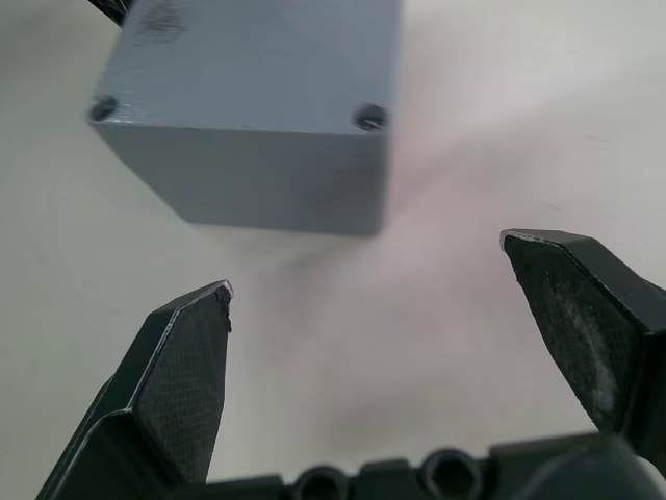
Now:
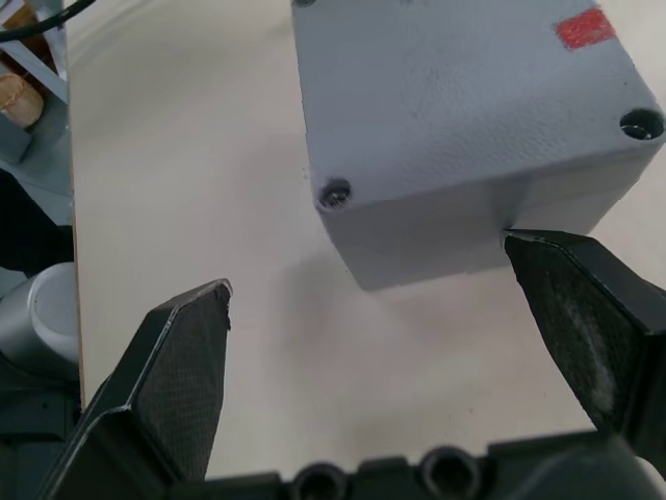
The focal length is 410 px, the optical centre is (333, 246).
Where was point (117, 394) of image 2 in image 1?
on the gripper
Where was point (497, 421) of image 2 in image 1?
[307, 368]
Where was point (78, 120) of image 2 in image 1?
out of view
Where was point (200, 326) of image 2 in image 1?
on the gripper
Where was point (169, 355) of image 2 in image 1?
on the gripper
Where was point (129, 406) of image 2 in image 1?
on the gripper
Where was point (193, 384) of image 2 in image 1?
on the gripper
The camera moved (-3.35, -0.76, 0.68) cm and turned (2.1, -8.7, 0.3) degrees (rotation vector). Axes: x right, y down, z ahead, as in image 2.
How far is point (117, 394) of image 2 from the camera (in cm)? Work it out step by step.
In image 1: it moves with the camera, so can't triangulate
Depth ≈ 6.1 cm
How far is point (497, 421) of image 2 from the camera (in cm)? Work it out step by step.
In image 1: (307, 368)
Lens distortion: small
Corrected for the turn = (307, 368) rotated by (-2.1, 8.7, -0.3) degrees = (370, 385)
Parallax in x = 370 − 497 = -127 px
Pixels from centre = 370 − 333 = 37 px
Depth = (focal length × move right − pixels from centre × move ahead) ÷ parallax = (410 × (-3.35) − 37 × 0.68) ÷ (-127) = (-1373.5 − 25.16) ÷ (-127) = -1398.66 ÷ (-127) = 11.0 cm
